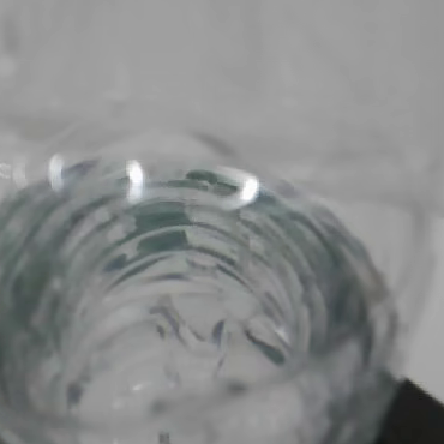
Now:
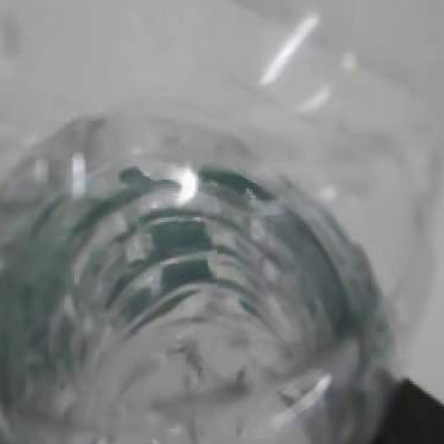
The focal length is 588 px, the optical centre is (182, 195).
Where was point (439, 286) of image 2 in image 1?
out of view
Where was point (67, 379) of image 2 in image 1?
on the gripper
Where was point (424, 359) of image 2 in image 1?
out of view
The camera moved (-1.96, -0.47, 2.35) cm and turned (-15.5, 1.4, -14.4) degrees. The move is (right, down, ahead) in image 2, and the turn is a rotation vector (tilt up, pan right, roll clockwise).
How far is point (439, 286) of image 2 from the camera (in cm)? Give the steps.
In image 1: out of view, so can't triangulate
Depth by eye ≈ 31.9 cm
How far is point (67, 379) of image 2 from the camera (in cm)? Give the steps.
In image 1: it moves with the camera, so can't triangulate
Depth by eye ≈ 10.9 cm
